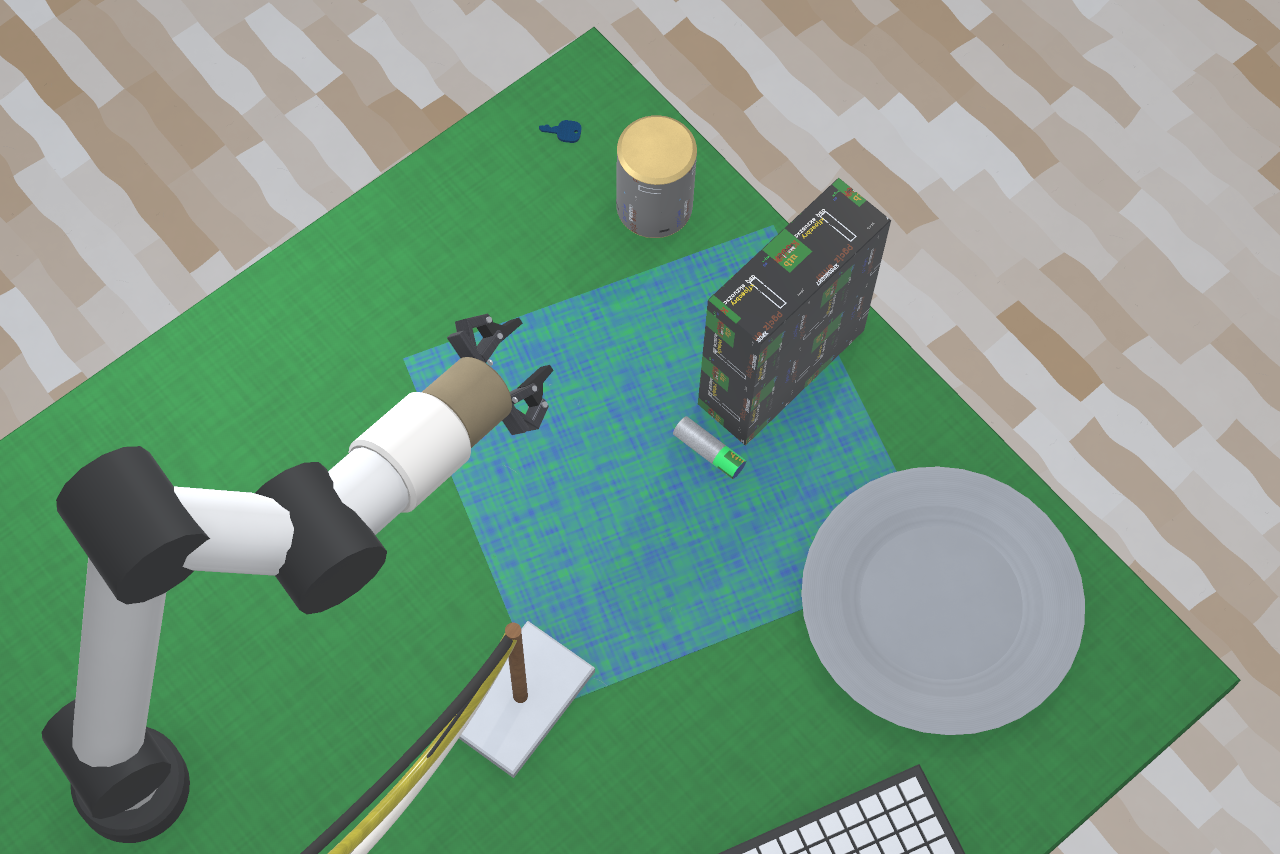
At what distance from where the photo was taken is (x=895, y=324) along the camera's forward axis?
9.903 feet

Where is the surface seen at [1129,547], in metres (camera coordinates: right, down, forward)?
(0.645, 0.159, 2.891)

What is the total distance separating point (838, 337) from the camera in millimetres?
2016

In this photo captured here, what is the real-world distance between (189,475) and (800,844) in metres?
0.645

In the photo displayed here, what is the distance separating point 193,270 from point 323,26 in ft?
1.419

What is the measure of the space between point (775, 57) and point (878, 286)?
397 millimetres

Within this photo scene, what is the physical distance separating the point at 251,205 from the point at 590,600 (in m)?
1.310

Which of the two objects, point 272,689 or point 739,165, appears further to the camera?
point 739,165

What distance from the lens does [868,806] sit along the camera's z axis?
1.872 m

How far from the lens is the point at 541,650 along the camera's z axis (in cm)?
192.5

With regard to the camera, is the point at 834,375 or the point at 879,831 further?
the point at 834,375

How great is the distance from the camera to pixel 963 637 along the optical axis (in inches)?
76.69

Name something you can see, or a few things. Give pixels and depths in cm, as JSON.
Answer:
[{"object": "battery", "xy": [709, 447], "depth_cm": 200.1}, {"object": "plate", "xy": [943, 600], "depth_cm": 196.2}]

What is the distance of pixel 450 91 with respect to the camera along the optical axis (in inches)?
124.38

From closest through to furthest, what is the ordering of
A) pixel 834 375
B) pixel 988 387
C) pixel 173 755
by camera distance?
pixel 173 755
pixel 834 375
pixel 988 387

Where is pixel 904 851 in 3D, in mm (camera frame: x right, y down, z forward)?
(224, 359, 1857)

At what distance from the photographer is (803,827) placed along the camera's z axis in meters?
1.864

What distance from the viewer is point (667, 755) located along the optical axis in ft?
6.250
